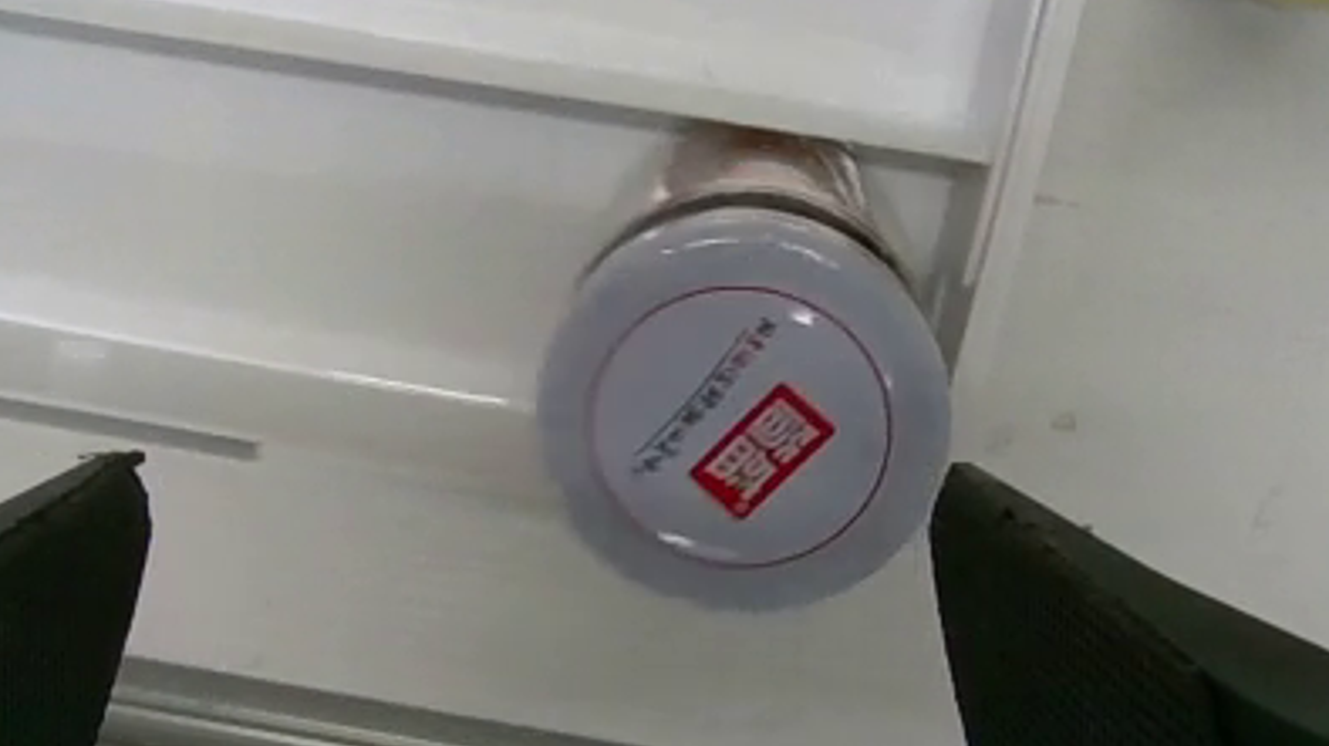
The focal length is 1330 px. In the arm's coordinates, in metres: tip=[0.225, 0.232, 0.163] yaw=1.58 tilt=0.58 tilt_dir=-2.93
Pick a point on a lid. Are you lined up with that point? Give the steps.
Lid: at (750, 400)
Going straight down, the gripper lands at: (591, 360)
Error right in the picture ≈ 0.024 m
Error up in the picture ≈ -0.005 m
Picture right, in the arm's axes = (cos(yaw), sin(yaw)) = (cos(1.58), sin(1.58)) = (-0.009, 1.000)
Picture up, in the arm's axes = (-sin(yaw), cos(yaw)) = (-1.000, -0.009)
Move = error right · picture right + error up · picture up = 0.024 · (-0.009, 1.000) + (-0.005) · (-1.000, -0.009) = (0.005, 0.024) m
Goal = tip + move = (0.225, 0.232) + (0.005, 0.024) = (0.230, 0.256) m
Distance to move = √(0.005² + 0.024²) = 0.025 m
Lined up (within 0.02 m)? 0.025 ≥ 0.02, so no
